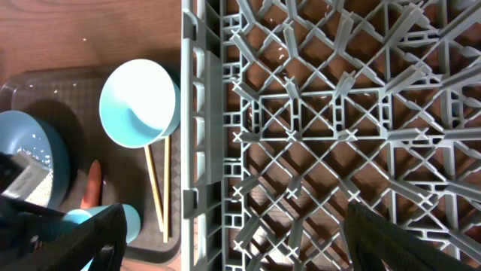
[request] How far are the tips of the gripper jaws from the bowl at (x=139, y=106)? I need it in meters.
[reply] I estimate 0.325 meters.
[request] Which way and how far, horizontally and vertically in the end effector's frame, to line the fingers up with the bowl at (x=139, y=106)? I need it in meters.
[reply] It's 0.153 meters to the left and 0.045 meters down.
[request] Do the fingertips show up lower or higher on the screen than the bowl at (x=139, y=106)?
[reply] The fingertips are lower in the 2D image.
